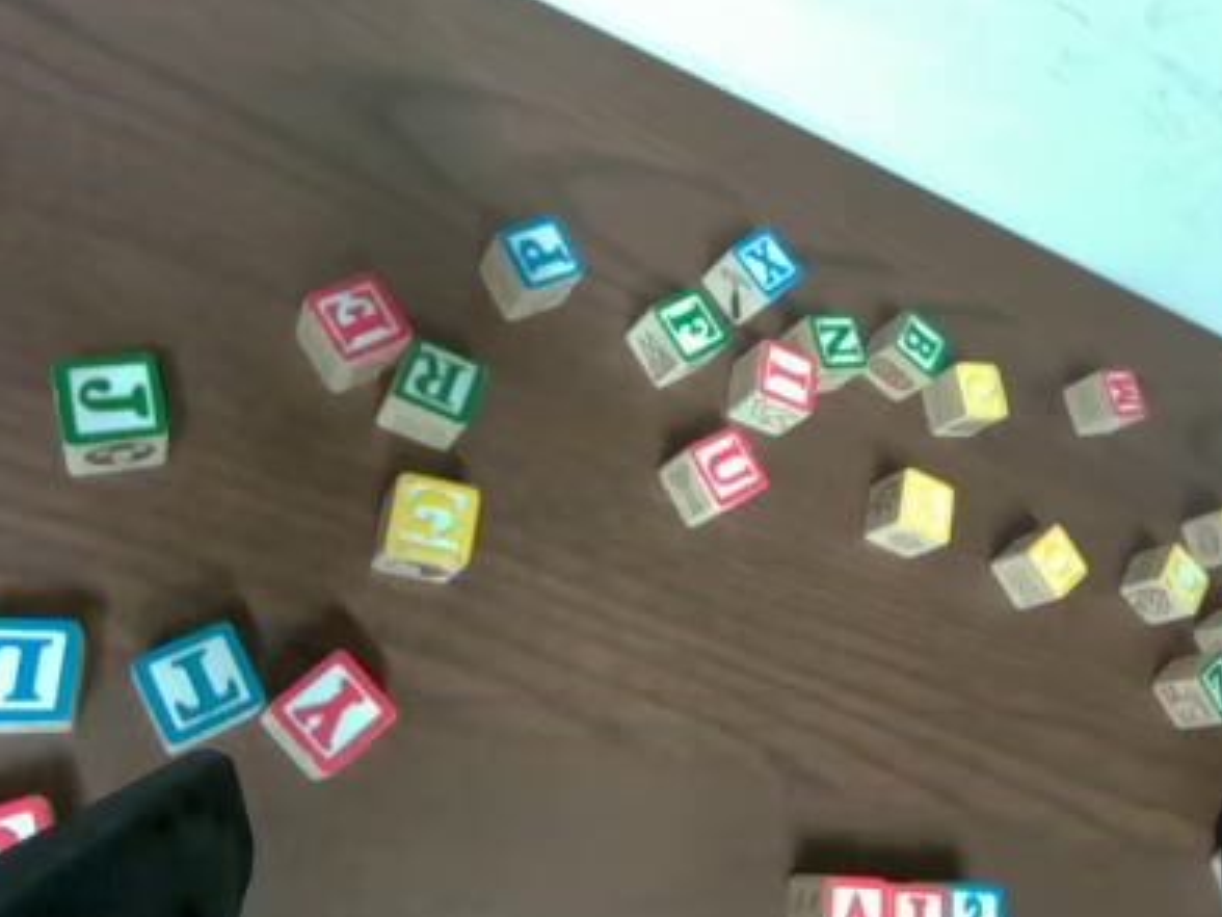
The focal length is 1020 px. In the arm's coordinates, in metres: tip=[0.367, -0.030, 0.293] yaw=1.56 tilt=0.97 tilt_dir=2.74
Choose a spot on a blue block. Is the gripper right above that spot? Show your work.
Blue block: at (197, 675)
Spot straight below the gripper: (282, 863)
Error right in the image ≈ -0.039 m
Error up in the image ≈ 0.054 m
Image right, in the arm's axes = (cos(yaw), sin(yaw)) = (cos(1.56), sin(1.56)) = (0.011, 1.000)
Image up, in the arm's axes = (-sin(yaw), cos(yaw)) = (-1.000, 0.011)
Move = error right × image right + error up × image up = -0.039 × (0.011, 1.000) + 0.054 × (-1.000, 0.011) = (-0.054, -0.038) m
Target = tip + move = (0.367, -0.030) + (-0.054, -0.038) = (0.313, -0.068) m
Distance to move = √((-0.054)² + (-0.038)²) = 0.066 m
Lined up (within 0.02 m)? 0.066 ≥ 0.02, so no
